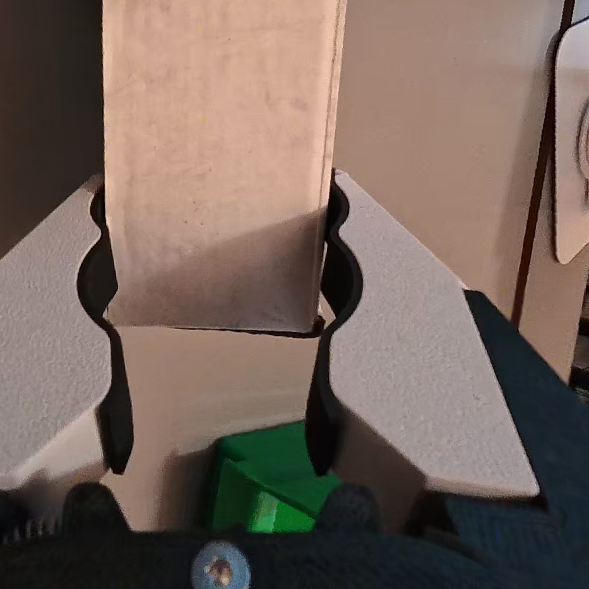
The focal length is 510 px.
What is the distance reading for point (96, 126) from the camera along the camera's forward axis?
7.20 inches

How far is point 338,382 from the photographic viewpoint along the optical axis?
0.078 metres

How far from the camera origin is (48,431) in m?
0.066

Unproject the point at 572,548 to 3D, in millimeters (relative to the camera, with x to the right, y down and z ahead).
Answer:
(29, 27, 65)

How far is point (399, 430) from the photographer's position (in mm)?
73

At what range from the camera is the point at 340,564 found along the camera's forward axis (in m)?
0.056

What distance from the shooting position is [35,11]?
6.12 inches

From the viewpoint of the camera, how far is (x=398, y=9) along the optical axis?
292mm

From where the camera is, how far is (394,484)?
2.85 inches

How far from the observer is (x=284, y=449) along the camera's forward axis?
0.275m
